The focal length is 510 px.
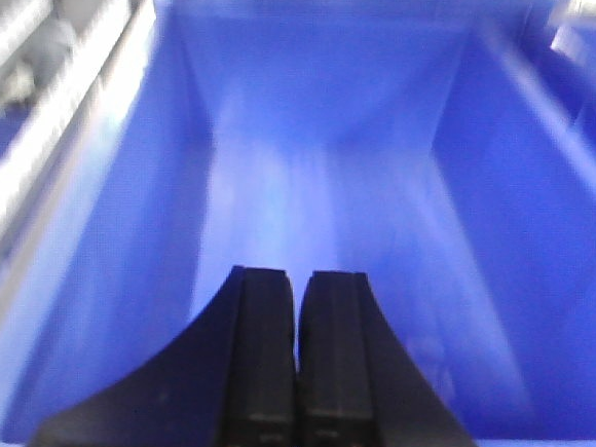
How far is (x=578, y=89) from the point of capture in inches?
18.95

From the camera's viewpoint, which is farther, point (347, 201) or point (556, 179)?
point (347, 201)

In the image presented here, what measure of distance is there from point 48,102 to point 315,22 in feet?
1.253

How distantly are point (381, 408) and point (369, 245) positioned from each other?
452mm

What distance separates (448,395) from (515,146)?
0.216 m

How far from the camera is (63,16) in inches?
38.20

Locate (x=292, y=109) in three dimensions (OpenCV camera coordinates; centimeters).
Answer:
(-0.7, -13.6, 59.8)

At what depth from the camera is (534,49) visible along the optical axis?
1.826 ft

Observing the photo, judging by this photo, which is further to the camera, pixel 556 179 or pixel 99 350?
pixel 556 179

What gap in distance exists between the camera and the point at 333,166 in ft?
1.997

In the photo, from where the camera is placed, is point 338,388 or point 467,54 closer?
point 338,388

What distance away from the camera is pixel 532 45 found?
0.558 metres

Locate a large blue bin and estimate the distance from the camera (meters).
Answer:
[306,175], 0.595 meters

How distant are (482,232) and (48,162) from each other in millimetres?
507

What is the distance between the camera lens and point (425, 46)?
0.554 m

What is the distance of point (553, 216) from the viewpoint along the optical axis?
1.279ft

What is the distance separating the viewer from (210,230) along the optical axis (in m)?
0.520

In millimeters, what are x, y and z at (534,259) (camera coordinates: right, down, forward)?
(187, 28, 414)
